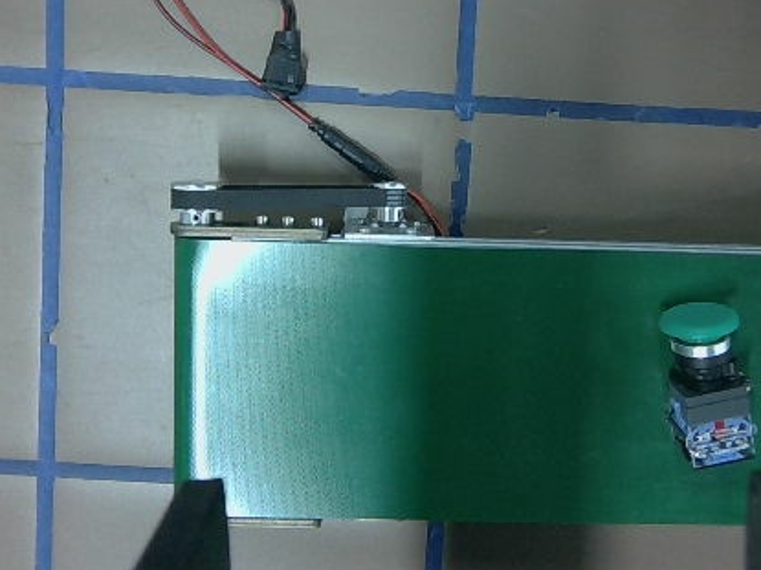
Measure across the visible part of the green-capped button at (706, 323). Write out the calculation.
Real size ≈ 4.0 cm
Edge pixels: (659, 323), (739, 323)
Apparent size = 739 − 659 = 80 px
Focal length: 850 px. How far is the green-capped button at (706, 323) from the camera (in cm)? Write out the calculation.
Depth = focal length × real size ÷ apparent size = 850 × 4.0 ÷ 80 = 42.5 cm
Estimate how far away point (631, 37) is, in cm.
50.1
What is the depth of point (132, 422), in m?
0.52
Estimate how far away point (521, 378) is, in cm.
44.4
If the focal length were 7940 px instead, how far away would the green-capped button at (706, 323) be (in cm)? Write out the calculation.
Depth = focal length × real size ÷ apparent size = 7940 × 4.0 ÷ 80 = 397.0 cm
